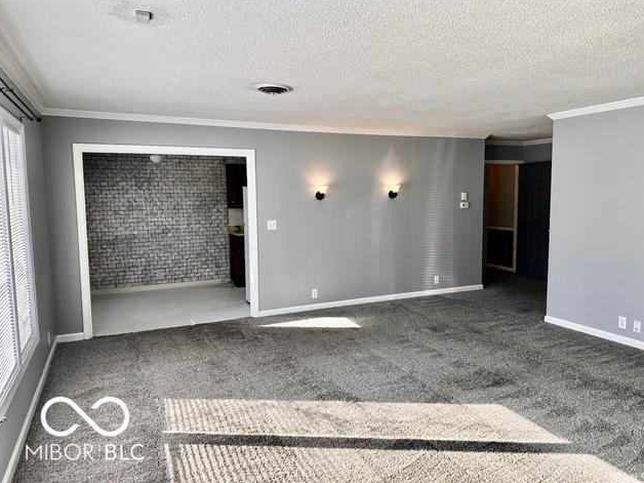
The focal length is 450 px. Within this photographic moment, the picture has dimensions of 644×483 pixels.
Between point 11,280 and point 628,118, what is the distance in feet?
17.7

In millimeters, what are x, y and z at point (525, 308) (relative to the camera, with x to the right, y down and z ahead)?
(2698, 884, 5952)

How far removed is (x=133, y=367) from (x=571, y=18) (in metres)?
4.12

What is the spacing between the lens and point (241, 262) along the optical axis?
7422mm

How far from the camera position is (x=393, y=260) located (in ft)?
21.1

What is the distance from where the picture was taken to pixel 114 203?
716 cm

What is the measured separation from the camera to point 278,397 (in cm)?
342

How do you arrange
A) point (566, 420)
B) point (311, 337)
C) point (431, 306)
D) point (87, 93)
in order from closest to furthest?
point (566, 420)
point (87, 93)
point (311, 337)
point (431, 306)

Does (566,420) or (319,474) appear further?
(566,420)

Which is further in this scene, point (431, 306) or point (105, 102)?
point (431, 306)

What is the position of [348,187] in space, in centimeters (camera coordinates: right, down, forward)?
(35, -73, 607)

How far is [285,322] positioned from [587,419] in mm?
3243

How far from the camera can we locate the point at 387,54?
2.80 m

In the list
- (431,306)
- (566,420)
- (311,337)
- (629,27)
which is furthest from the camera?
(431,306)

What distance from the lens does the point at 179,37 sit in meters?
2.47

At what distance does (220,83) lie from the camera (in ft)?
11.4

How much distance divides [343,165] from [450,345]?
273cm

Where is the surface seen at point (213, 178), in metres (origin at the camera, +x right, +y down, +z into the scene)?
(-1.89, -1.09, 7.84)

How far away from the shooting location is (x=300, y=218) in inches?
229

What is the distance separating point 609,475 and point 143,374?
3.43m

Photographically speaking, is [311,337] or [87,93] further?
[311,337]

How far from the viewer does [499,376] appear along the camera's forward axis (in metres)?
3.76

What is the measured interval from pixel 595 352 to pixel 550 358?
1.70 ft
